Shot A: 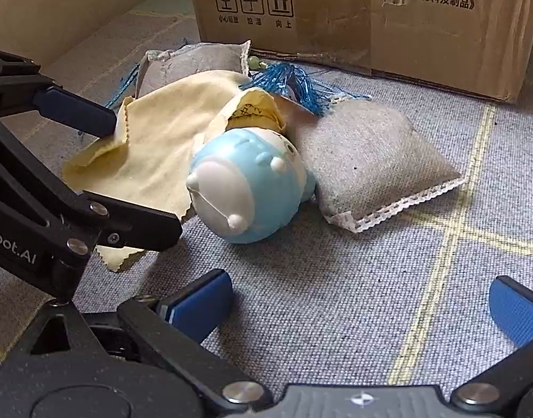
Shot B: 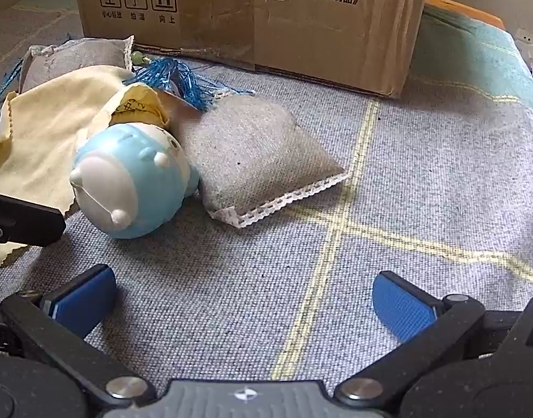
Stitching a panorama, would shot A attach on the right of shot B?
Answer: no
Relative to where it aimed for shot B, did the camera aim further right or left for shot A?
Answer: left
